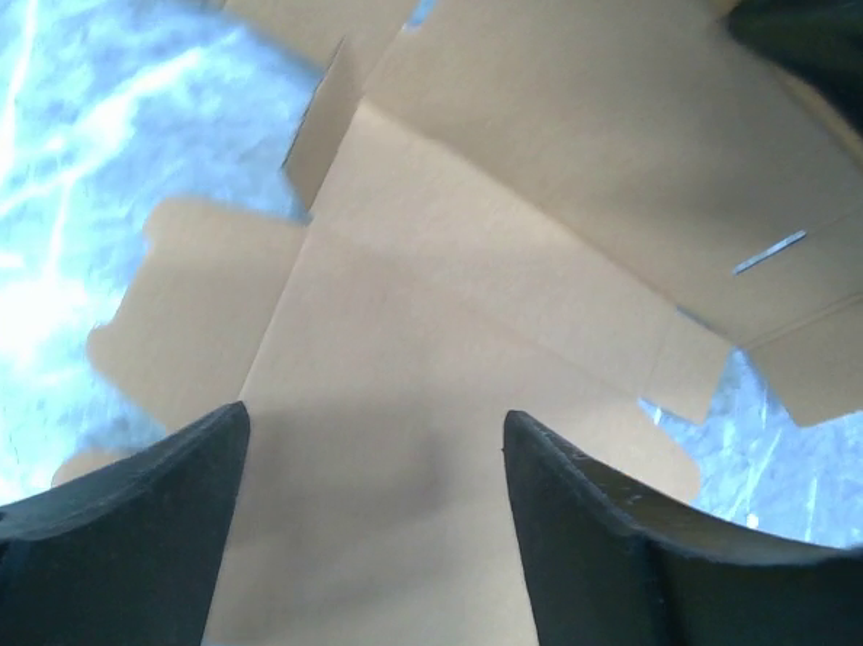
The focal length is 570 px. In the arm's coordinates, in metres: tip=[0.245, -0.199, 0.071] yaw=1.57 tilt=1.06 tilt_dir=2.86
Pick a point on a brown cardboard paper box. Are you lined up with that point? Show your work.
Brown cardboard paper box: at (532, 177)
Spot straight below the gripper: (307, 417)
Error right in the picture ≈ 0.085 m
Error up in the picture ≈ 0.098 m
Picture right, in the arm's axes = (cos(yaw), sin(yaw)) = (cos(1.57), sin(1.57)) = (0.001, 1.000)
Picture up, in the arm's axes = (-sin(yaw), cos(yaw)) = (-1.000, 0.001)
Move = error right × picture right + error up × picture up = 0.085 × (0.001, 1.000) + 0.098 × (-1.000, 0.001) = (-0.098, 0.085) m
Target = tip + move = (0.245, -0.199) + (-0.098, 0.085) = (0.147, -0.114) m
Length of the move = √((-0.098)² + 0.085²) = 0.130 m
Lined up (within 0.02 m)? 0.130 ≥ 0.02, so no
